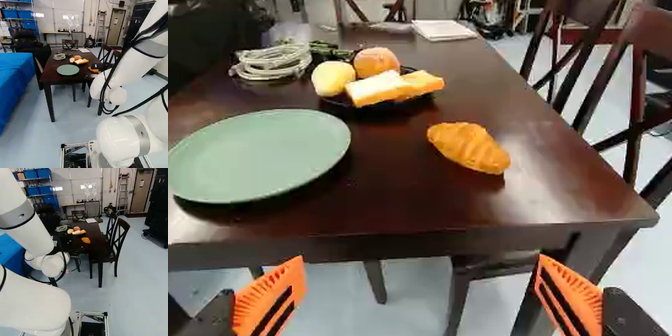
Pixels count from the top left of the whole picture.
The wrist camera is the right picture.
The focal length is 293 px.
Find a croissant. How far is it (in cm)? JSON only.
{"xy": [470, 146], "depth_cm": 40.4}
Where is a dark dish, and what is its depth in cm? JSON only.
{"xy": [404, 105], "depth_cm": 58.3}
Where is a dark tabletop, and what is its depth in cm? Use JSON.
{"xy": [383, 194], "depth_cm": 37.5}
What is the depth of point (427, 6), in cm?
178.1
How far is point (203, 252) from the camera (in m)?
0.320
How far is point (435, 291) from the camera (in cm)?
104.0
